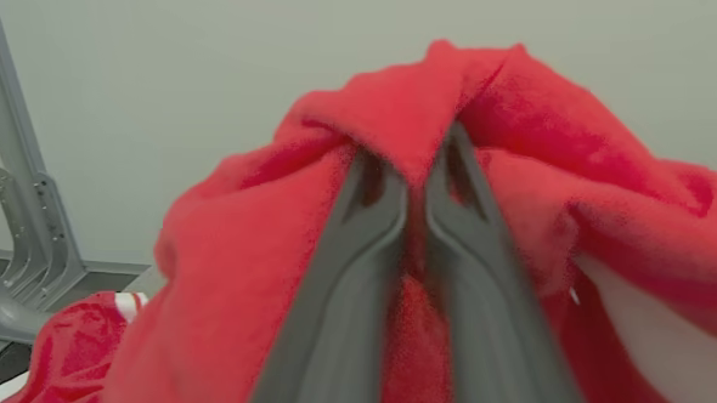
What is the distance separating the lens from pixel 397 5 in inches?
26.11

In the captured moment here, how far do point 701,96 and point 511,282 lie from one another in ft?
2.249

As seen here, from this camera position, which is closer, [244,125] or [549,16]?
[549,16]

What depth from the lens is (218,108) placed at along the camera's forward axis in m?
0.796

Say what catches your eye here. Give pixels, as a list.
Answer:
- garment (662, 255)

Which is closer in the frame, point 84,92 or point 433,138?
point 433,138

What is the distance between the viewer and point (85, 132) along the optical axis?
871 mm

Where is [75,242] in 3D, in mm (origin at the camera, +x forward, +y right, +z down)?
(988, -447, 61)

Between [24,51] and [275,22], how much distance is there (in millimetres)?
377

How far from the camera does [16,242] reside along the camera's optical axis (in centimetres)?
93.9

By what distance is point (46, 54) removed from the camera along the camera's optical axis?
2.675ft

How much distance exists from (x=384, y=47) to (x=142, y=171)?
414 millimetres

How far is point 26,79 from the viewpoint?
84.6 centimetres

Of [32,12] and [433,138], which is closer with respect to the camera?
[433,138]

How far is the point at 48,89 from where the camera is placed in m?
0.845

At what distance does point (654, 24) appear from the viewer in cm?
60.8

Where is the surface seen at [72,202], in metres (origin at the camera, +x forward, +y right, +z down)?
(0.944, -0.437, -0.002)

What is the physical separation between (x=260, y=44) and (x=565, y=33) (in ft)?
1.209
